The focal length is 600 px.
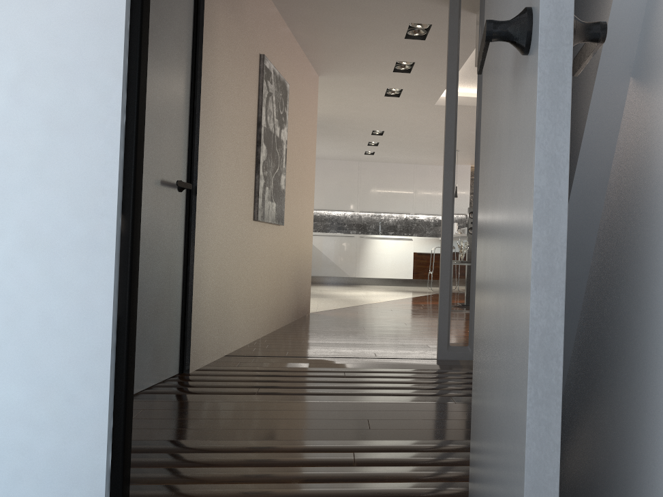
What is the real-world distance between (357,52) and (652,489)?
5.22m

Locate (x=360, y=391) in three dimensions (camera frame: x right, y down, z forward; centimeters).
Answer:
(14, 68, 287)

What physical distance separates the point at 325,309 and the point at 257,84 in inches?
125

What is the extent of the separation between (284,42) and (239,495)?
4005mm

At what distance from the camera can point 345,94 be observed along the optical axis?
706cm

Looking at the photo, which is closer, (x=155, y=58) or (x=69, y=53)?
(x=69, y=53)

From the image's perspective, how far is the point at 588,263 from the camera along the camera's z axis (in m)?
1.08

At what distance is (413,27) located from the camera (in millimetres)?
4909

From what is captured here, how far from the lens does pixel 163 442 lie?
2098 millimetres

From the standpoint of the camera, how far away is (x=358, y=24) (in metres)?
4.83

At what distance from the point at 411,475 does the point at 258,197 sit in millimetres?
2777

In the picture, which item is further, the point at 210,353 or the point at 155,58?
the point at 210,353

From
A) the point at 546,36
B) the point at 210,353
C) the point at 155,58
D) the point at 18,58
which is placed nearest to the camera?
the point at 546,36

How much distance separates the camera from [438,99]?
7.25 meters

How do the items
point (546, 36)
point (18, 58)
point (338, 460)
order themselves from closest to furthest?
point (546, 36)
point (18, 58)
point (338, 460)

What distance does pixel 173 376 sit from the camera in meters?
3.16

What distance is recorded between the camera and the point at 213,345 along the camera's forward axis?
357 cm

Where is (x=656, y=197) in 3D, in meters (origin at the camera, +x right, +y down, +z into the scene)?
(0.43, -0.07, 0.75)

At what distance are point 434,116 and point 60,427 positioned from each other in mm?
6997

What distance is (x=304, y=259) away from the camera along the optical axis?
5.99 m

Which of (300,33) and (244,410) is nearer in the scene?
(244,410)

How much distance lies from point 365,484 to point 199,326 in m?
1.83

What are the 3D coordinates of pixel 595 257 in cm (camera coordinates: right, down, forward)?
(48, 2, 105)
